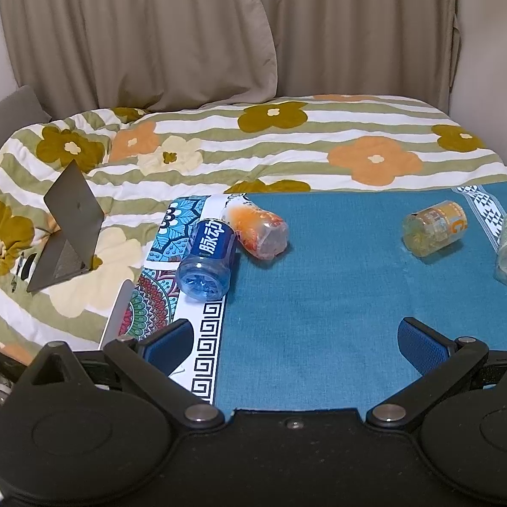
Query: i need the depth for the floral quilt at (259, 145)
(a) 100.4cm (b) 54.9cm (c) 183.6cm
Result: (a) 100.4cm
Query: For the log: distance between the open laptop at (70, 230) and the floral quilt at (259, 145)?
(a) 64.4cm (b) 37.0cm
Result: (a) 64.4cm
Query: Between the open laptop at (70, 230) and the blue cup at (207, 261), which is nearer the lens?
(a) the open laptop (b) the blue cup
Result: (b) the blue cup
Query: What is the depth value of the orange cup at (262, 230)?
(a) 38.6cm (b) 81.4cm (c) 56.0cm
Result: (a) 38.6cm
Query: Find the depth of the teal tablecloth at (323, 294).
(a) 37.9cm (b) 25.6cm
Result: (a) 37.9cm
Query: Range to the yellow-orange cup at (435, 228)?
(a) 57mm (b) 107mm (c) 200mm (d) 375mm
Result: (d) 375mm
